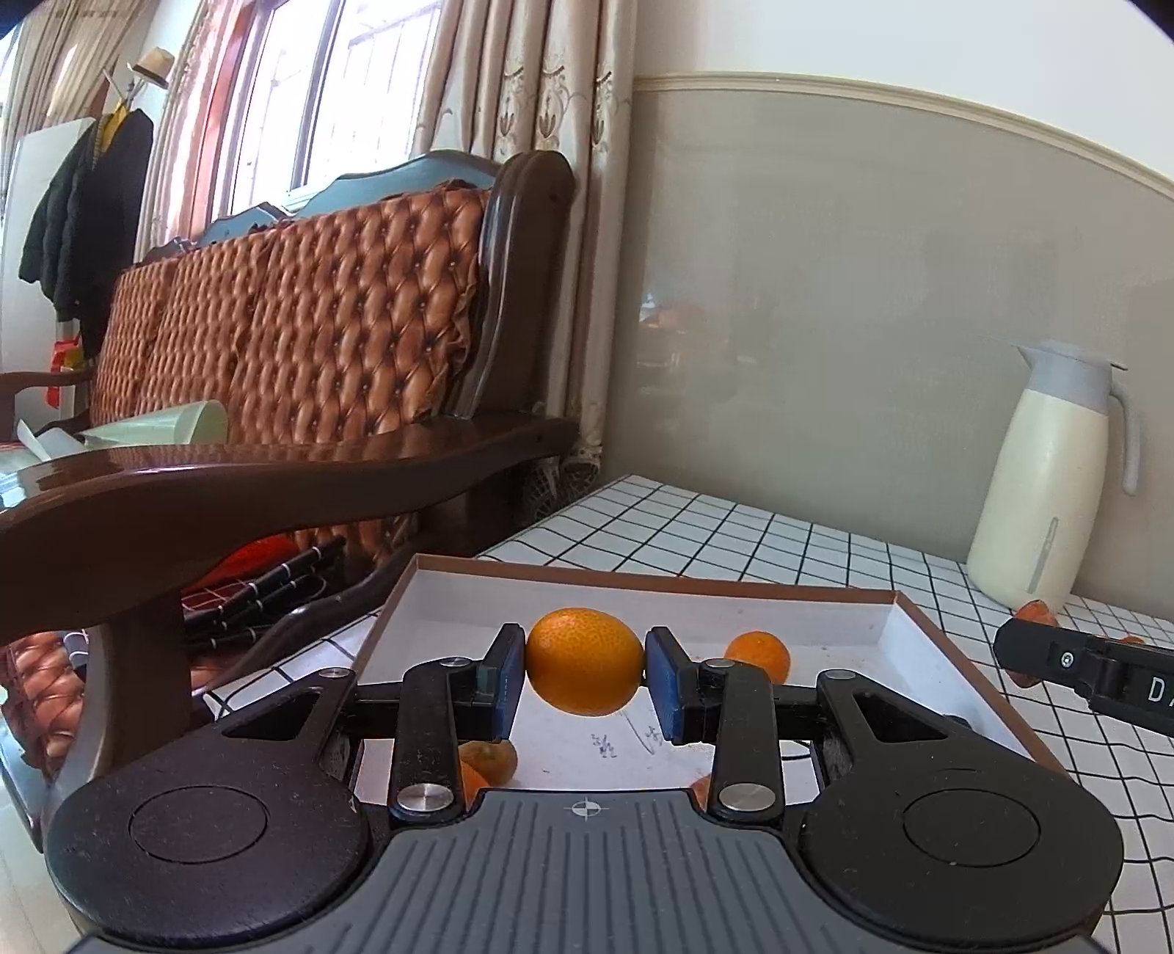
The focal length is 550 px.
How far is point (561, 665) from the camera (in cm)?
13.9
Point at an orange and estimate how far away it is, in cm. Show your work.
Pixel: (585, 660)
Edge pixels: (573, 713), (594, 610)
Span in the image = √((594 - 573)² + (713 - 610)²) = 105 px
True span ≈ 2.9 cm
Distance = focal length · true span / span in the image = 550 · 2.9 / 105 = 15.2 cm
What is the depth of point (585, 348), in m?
0.68
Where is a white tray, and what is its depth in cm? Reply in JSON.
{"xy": [446, 607], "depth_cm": 32.7}
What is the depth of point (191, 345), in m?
0.85
